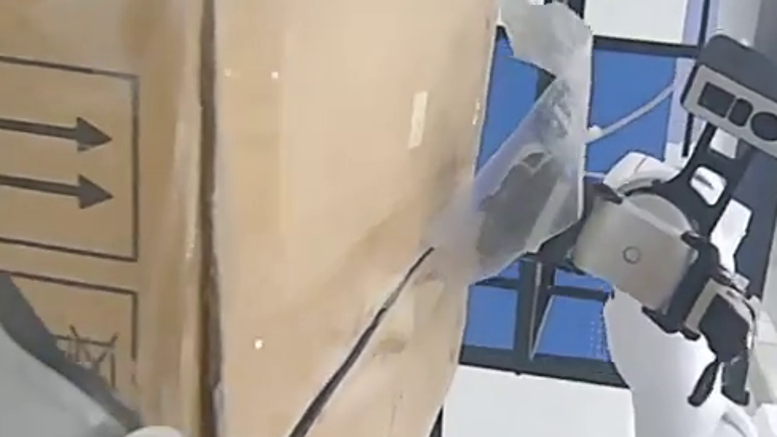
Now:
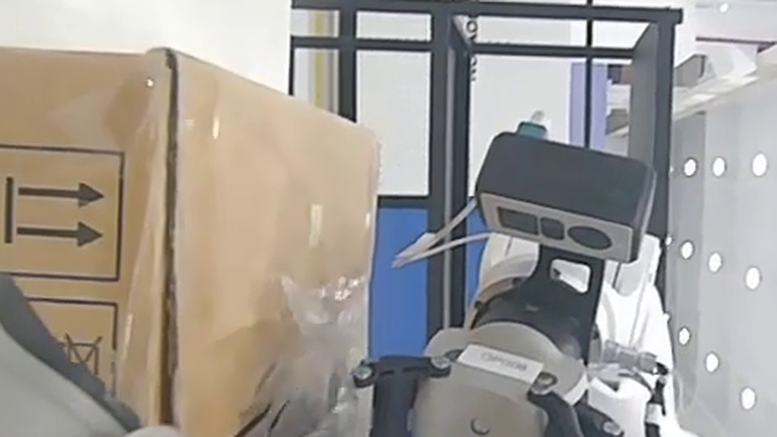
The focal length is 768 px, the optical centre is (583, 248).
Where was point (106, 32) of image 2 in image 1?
out of view
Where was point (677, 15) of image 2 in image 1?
out of view
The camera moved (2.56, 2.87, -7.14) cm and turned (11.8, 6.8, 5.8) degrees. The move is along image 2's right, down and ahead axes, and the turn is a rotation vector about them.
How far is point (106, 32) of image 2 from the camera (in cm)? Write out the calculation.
Same point in image 1: out of view, so can't triangulate
Depth by eye ~ 45.6 cm
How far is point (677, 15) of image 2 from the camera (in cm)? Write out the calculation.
Same point in image 1: out of view, so can't triangulate
Depth by eye ~ 113.3 cm
